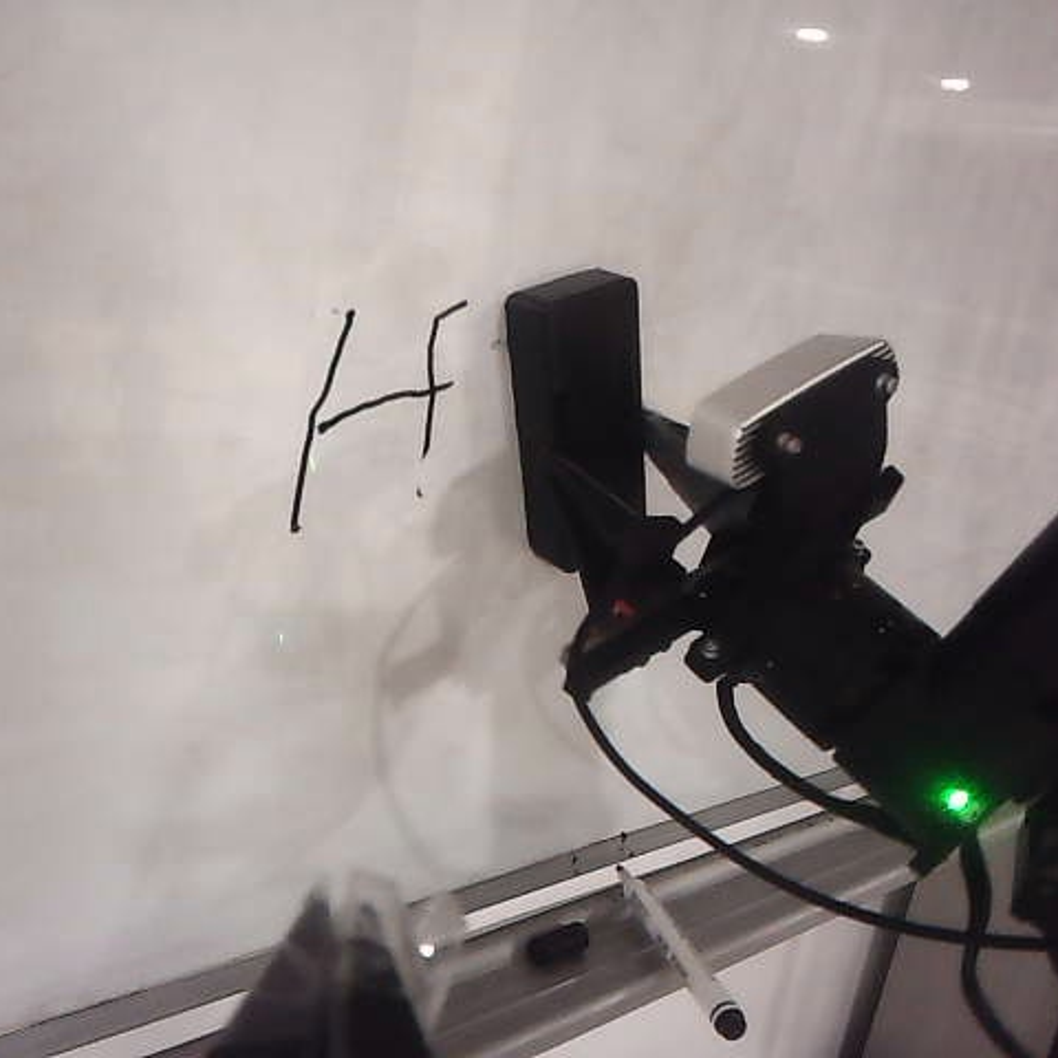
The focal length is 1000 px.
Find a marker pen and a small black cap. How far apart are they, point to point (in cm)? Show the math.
Marker pen: pixel (682, 951), depth: about 51.8 cm
Small black cap: pixel (558, 944), depth: about 54.0 cm
Gap in the image plane: about 6.1 cm
Depth gap = 54.0 - 51.8 = 2.2 cm
Total distance = sqrt(gap in the image plane^2 + depth gap^2) = sqrt(6.1^2 + 2.2^2) = 6.5 cm
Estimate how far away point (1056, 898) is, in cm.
29.6
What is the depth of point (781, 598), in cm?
32.9
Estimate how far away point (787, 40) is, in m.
0.44
